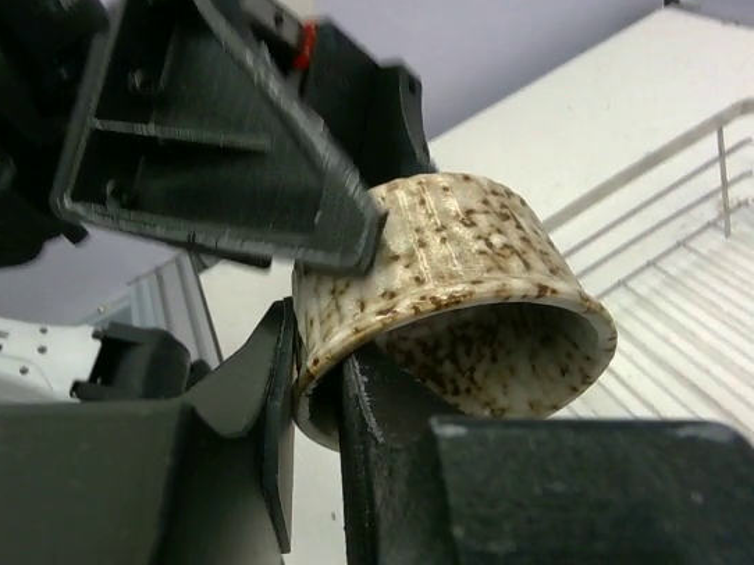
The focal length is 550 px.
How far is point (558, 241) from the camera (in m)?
0.51
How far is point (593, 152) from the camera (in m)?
0.57
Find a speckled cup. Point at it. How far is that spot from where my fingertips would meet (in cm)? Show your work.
Where the fingertips would meet: at (314, 305), depth ≈ 14.9 cm
Speckled cup: at (470, 297), depth ≈ 8.9 cm
Forward = object depth - fingertip depth = 8.9 - 14.9 = -6.0 cm
Right of the fingertips ≈ 2.6 cm
Down from the fingertips ≈ -0.9 cm
Distance = √(forward² + right² + down²) = √((-6.0)² + 2.6² + (-0.9)²) = 6.6 cm
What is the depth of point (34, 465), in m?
0.03
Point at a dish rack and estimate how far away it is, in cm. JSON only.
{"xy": [657, 241], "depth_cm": 46.9}
